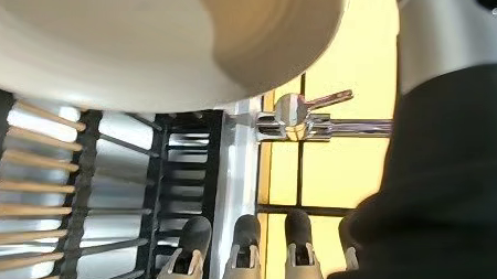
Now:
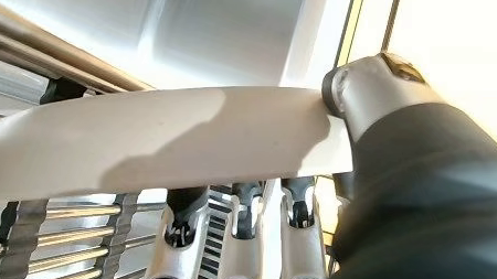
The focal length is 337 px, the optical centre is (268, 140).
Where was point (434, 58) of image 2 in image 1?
[349, 31]
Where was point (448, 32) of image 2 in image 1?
[356, 8]
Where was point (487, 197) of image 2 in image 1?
on the gripper
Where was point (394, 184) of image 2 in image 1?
on the gripper
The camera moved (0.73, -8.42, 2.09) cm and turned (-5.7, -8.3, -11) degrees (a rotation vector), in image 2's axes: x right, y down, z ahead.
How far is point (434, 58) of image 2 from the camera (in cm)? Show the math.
In image 1: (349, 31)
Lens distortion: small
Without the rotation = (349, 31) rotated by (5.7, 8.3, 11) degrees = (432, 10)
Shift in y = 10 − 58 = -48 px
Pixels from centre = 10 − 140 = -130 px
Depth = (focal length × move down − pixels from centre × move ahead) ÷ shift = (337 × (-8.42) − (-130) × 2.09) ÷ (-48) = (-2837.54 − (-271.7)) ÷ (-48) = -2565.84 ÷ (-48) = 53.5 cm
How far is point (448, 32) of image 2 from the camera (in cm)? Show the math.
In image 1: (356, 8)
Lens distortion: small
Without the rotation = (356, 8) rotated by (5.7, 8.3, 11) degrees = (446, -15)
Shift in y = -15 − 32 = -47 px
Pixels from centre = -15 − 140 = -155 px
Depth = (focal length × move down − pixels from centre × move ahead) ÷ shift = (337 × (-8.42) − (-155) × 2.09) ÷ (-47) = (-2837.54 − (-323.95)) ÷ (-47) = -2513.59 ÷ (-47) = 53.5 cm
